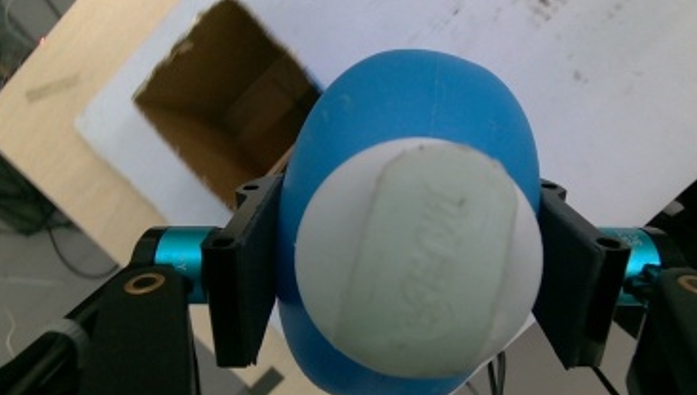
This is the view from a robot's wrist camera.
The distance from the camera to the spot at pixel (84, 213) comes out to 0.480m.
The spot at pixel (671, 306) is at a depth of 0.062m.
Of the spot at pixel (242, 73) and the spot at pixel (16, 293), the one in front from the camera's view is the spot at pixel (242, 73).
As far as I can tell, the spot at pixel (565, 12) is 0.398m from the camera.
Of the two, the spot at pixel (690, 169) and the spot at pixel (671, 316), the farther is the spot at pixel (690, 169).
